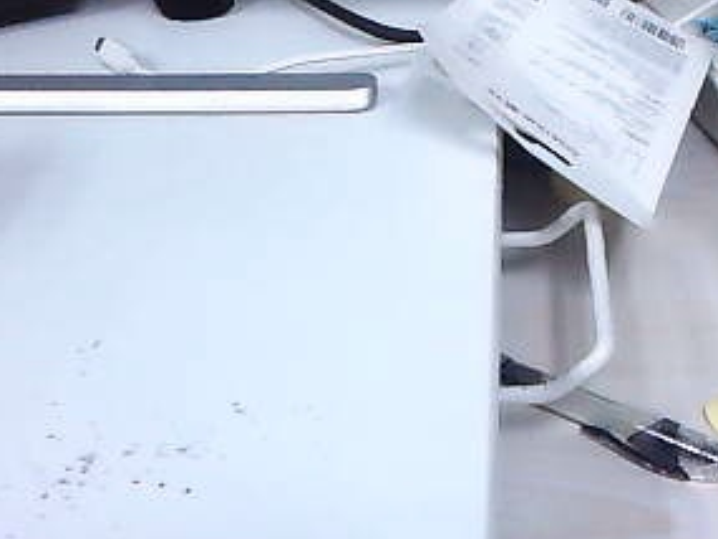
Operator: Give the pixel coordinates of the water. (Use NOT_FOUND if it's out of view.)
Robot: NOT_FOUND
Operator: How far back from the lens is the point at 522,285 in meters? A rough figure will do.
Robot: approximately 0.42m
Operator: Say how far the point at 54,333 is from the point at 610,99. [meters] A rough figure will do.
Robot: approximately 0.22m
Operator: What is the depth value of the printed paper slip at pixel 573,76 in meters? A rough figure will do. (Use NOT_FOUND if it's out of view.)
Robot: approximately 0.43m
